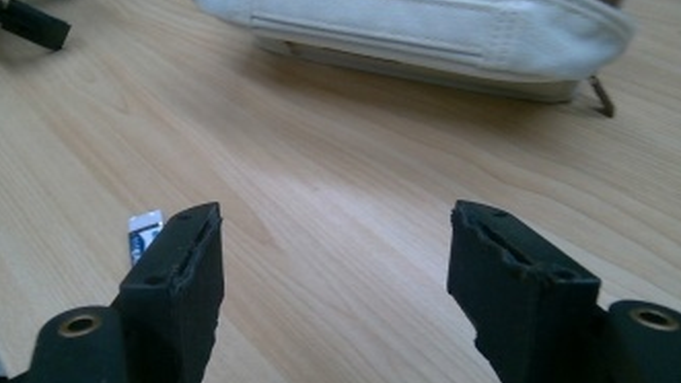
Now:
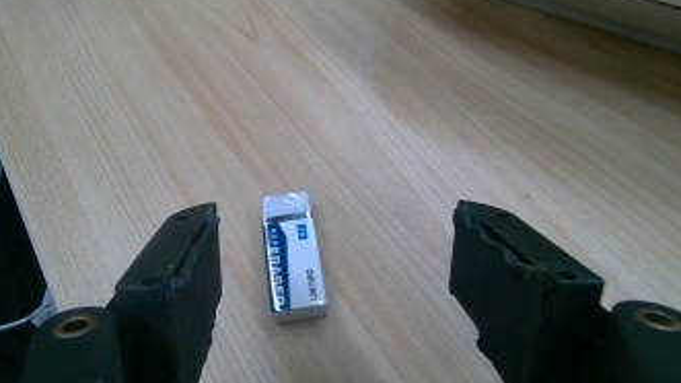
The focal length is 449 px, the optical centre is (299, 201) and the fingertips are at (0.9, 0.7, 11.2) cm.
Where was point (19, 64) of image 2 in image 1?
out of view
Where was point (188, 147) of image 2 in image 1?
[78, 196]
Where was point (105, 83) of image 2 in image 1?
[12, 160]
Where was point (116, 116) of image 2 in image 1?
[21, 183]
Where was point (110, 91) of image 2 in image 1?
[15, 166]
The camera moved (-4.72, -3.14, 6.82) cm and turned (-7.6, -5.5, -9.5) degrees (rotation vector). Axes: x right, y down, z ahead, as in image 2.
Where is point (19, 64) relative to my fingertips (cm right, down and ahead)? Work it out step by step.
Match in image 1: out of view, so can't triangulate
Depth by eye ≈ 21.7 cm
Right of the camera ≈ -13.7 cm
Down from the camera ≈ -6.7 cm
From the fingertips = (right, down, depth) − fingertips = (-13.7, -6.7, 21.7) − (0.9, 0.7, 11.2) = (-14.6, -7.4, 10.5) cm
Between the fingers? no
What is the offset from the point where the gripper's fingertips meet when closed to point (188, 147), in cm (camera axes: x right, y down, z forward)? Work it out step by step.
Match in image 1: (78, 196)
Lens distortion: small
With the camera's turn undone = (78, 196) rotated by (7.6, 5.5, 9.5) degrees = (135, 105)
Shift in x = 135 − 188 = -53 px
Pixels from centre = 135 − 299 = -164 px
Depth = (focal length × move right − pixels from centre × move ahead) ÷ shift = (449 × (-4.72) − (-164) × 6.82) ÷ (-53) = (-2119.28 − (-1118.48)) ÷ (-53) = -1000.8 ÷ (-53) = 18.9 cm
Right of the camera = (x − centre x) × depth ÷ focal length = (188 − 299) × 18.9 ÷ 449 = -4.7 cm
Down from the camera = (y − centre y) × depth ÷ focal length = (147 − 201) × 18.9 ÷ 449 = -2.3 cm
From the fingertips = (right, down, depth) − fingertips = (-4.7, -2.3, 18.9) − (0.9, 0.7, 11.2) = (-5.6, -3.0, 7.7) cm
Between the fingers? no
